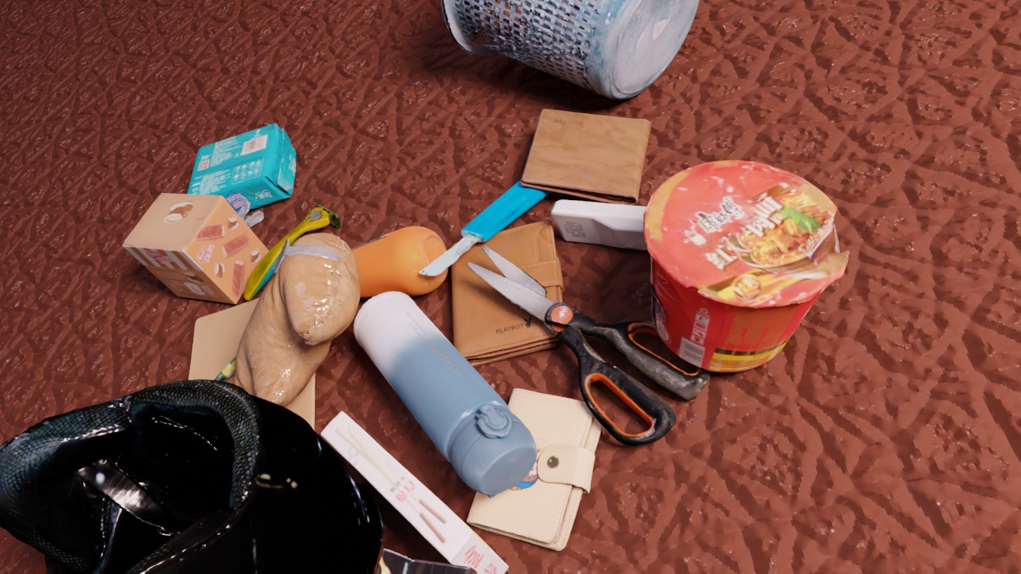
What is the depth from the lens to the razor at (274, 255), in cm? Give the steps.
Opposite edges: (242, 295), (338, 216)
Physical size across the view ≈ 13.5 cm
Apparent size = √((338 - 242)² + (295 - 216)²) = 124 px
Focal length ≈ 730 px
Depth = focal length · physical size / apparent size = 730 · 13.5 / 124 = 79.5 cm
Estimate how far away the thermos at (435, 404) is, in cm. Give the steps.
Opposite edges: (370, 298), (517, 484)
Physical size across the view ≈ 19.4 cm
Apparent size = √((517 - 370)² + (484 - 298)²) = 237 px
Depth = focal length · physical size / apparent size = 730 · 19.4 / 237 = 59.8 cm
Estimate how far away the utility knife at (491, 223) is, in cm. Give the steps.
Opposite edges: (420, 274), (532, 188)
Physical size across the view ≈ 13.6 cm
Apparent size = √((532 - 420)² + (274 - 188)²) = 141 px
Depth = focal length · physical size / apparent size = 730 · 13.6 / 141 = 70.4 cm
